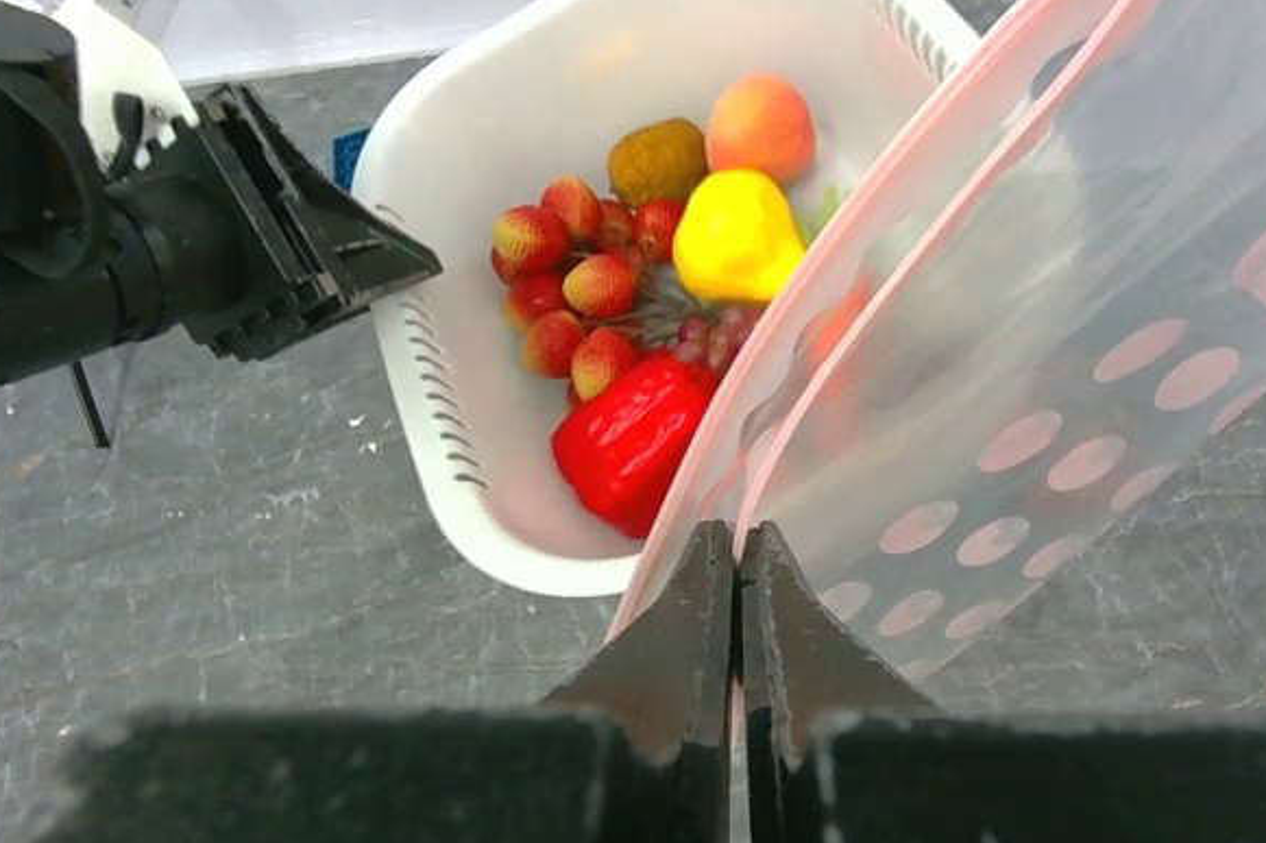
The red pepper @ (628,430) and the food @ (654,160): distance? 7.5 inches
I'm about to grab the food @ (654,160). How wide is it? 2.4 inches
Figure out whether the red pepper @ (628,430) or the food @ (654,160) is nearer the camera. the red pepper
